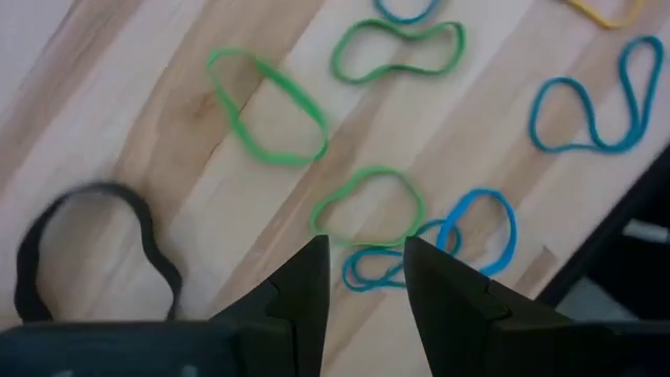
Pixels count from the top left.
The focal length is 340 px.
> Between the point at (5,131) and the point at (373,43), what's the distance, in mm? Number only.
182
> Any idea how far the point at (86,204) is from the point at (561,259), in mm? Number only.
294
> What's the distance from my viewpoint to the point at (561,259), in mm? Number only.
234
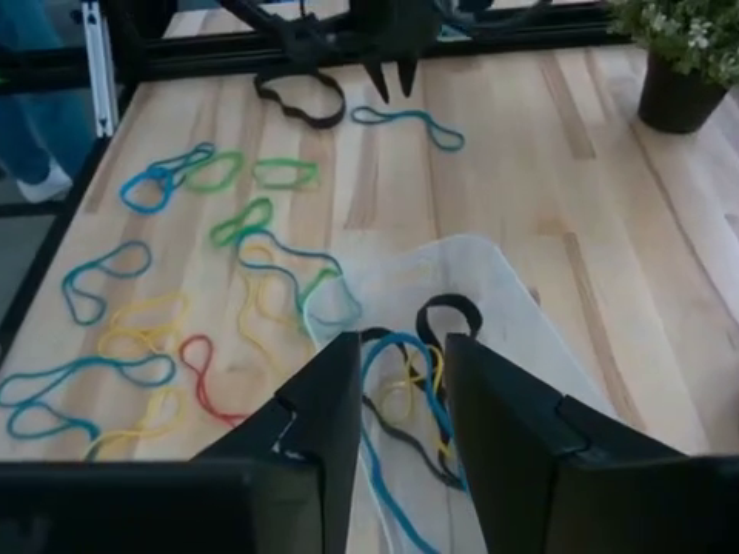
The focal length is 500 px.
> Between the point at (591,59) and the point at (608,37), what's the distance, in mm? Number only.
42
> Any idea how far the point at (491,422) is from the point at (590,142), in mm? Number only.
506
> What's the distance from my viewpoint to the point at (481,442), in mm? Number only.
85
